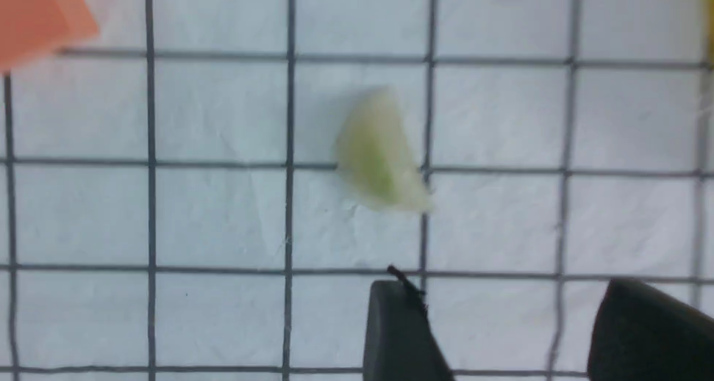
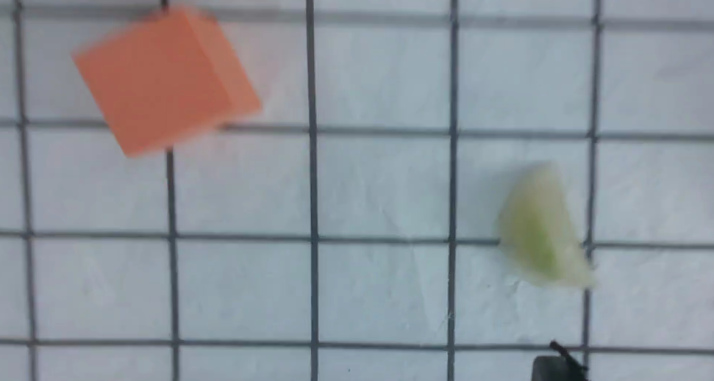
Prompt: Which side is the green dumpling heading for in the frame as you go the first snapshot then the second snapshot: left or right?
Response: right

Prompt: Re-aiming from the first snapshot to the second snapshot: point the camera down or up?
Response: up

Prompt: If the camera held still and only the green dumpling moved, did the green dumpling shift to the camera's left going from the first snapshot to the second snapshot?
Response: no

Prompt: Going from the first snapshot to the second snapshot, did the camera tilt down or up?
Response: up

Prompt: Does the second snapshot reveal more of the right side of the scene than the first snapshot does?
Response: no

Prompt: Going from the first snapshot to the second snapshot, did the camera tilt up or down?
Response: up

